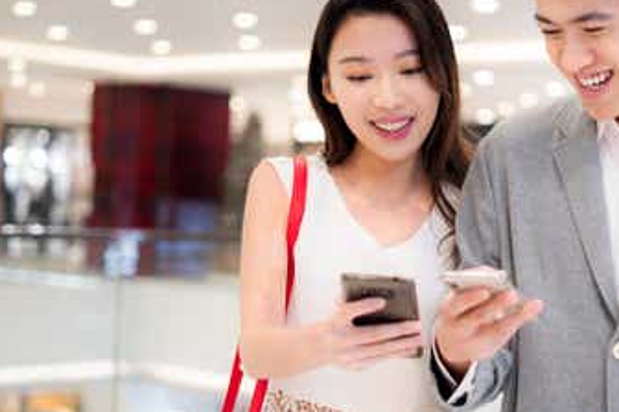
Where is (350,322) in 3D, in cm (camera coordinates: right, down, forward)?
(5, 15, 167)

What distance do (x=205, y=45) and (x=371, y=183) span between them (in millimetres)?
6129

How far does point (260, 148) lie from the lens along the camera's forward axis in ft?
31.3

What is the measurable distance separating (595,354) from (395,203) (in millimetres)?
541

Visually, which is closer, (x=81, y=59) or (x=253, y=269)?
(x=253, y=269)

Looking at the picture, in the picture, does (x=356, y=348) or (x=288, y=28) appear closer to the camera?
(x=356, y=348)

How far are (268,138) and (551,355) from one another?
25.4ft

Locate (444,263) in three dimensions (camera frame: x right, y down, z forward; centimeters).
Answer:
(21, 9, 195)

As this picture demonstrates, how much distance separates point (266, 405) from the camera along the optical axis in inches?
80.7

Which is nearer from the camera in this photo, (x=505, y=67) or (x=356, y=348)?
(x=356, y=348)

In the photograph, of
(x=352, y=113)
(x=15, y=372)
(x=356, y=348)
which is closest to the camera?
(x=356, y=348)

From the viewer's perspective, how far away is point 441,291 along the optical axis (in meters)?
1.94

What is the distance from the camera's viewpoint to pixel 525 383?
1.65 meters

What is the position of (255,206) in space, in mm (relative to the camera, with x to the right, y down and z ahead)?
(-84, 2, 2019)

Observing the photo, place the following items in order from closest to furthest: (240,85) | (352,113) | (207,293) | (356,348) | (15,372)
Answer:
(356,348), (352,113), (15,372), (207,293), (240,85)

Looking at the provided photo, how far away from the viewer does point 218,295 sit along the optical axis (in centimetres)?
733

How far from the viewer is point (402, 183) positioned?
2.07 m

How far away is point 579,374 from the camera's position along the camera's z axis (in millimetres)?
1601

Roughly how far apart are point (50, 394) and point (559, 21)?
528 cm

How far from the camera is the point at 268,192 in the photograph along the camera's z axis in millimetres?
2020

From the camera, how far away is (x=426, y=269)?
195 centimetres

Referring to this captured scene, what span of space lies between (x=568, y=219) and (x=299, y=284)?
499 mm

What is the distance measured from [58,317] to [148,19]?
2.45 m
